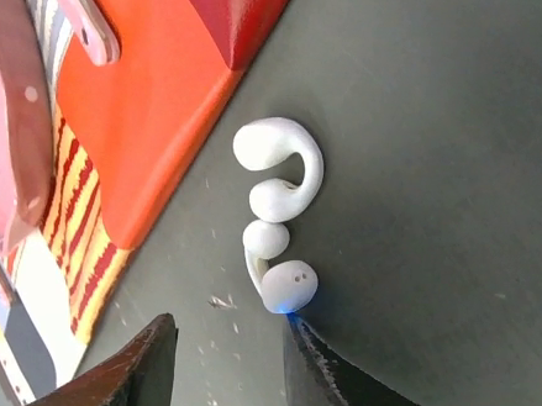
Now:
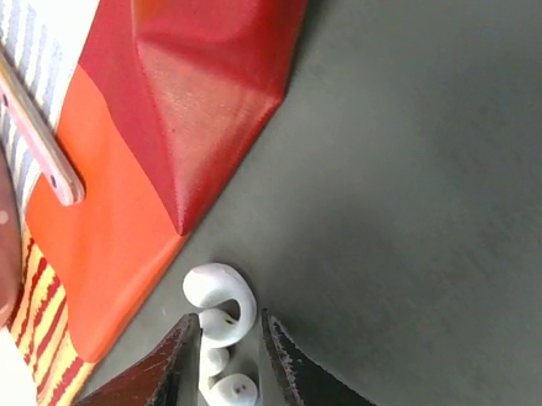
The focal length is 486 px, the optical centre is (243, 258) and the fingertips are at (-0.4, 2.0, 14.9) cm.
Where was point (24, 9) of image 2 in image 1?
out of view
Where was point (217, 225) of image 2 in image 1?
[278, 59]
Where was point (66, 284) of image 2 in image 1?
[98, 165]
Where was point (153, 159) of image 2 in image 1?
out of view
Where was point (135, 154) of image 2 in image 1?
out of view
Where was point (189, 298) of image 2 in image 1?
[240, 160]
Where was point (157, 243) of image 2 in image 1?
[204, 87]
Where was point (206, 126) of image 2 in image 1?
out of view
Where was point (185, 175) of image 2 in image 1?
out of view
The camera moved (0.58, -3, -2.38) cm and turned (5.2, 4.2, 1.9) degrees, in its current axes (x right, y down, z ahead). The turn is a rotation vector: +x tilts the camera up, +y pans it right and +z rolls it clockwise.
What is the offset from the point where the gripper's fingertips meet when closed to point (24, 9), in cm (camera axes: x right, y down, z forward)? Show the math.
In image 1: out of view, so can't triangulate
Depth by eye ≈ 19.6 cm
Right of the camera ≈ -9.0 cm
Down from the camera ≈ -10.2 cm
Offset = (right, down, depth) − fingertips = (-9.0, -10.2, 19.6) − (-0.4, 2.0, 14.9) = (-8.6, -12.2, 4.7) cm
Between the fingers? no
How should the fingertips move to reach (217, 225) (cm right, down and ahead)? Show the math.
In image 1: (278, 59)
Lens distortion: small
With the camera's turn undone = (278, 59) rotated by (-5.2, -4.2, -1.9) degrees = (236, 109)
Disparity in y = 109 − 225 = -116 px
Pixels from centre = 109 − 258 = -149 px
Depth = (focal length × move down − pixels from centre × move ahead) ÷ disparity = (486 × (-3) − (-149) × (-2.38)) ÷ (-116) = (-1458 − 354.62) ÷ (-116) = -1812.62 ÷ (-116) = 15.6 cm
Right of the camera = (x − centre x) × depth ÷ focal length = (217 − 243) × 15.6 ÷ 486 = -0.8 cm
Down from the camera = (y − centre y) × depth ÷ focal length = (225 − 258) × 15.6 ÷ 486 = -1.1 cm
Offset = (right, down, depth) − fingertips = (-0.8, -1.1, 15.6) − (-0.4, 2.0, 14.9) = (-0.4, -3.1, 0.7) cm
Between the fingers? no
